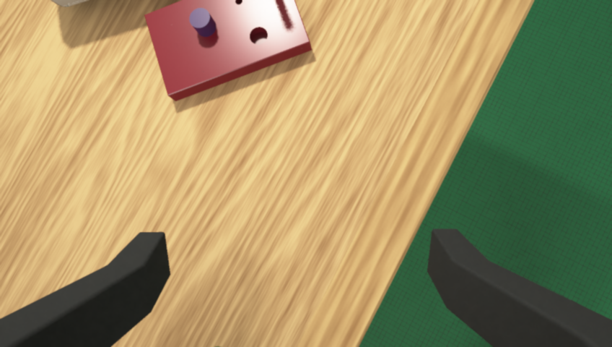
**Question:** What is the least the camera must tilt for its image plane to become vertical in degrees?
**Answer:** 80 degrees

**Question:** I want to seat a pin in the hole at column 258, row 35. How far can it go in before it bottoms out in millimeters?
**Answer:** 7 mm

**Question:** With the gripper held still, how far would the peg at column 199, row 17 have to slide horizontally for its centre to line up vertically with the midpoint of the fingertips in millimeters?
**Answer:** 161 mm

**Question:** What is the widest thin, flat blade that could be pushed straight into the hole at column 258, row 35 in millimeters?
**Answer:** 12 mm

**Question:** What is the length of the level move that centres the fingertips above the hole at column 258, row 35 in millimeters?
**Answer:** 139 mm

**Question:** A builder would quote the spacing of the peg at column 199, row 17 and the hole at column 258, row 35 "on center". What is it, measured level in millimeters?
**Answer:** 36 mm

